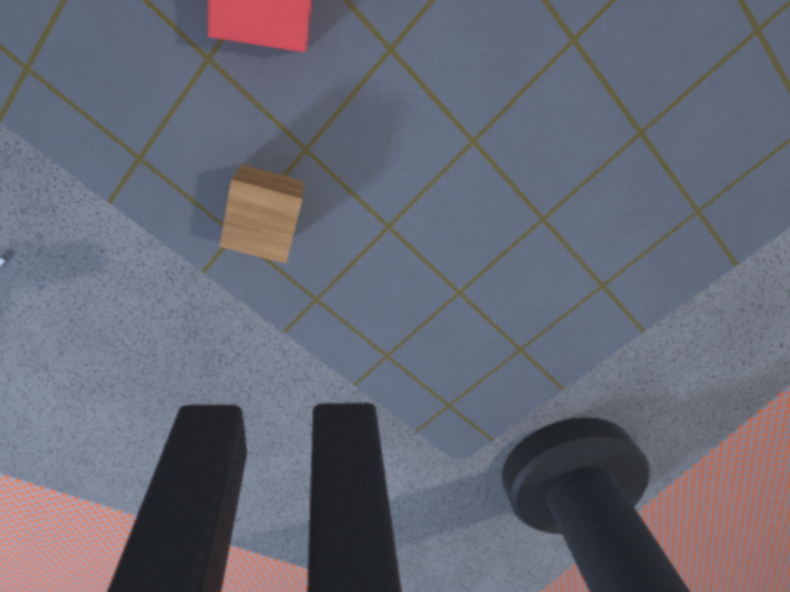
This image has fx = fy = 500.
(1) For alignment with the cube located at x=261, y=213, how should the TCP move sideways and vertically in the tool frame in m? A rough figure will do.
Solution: left 0.02, up 0.00
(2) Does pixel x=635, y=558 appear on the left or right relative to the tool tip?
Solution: right
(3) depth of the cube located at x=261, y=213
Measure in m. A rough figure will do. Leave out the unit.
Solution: 0.22
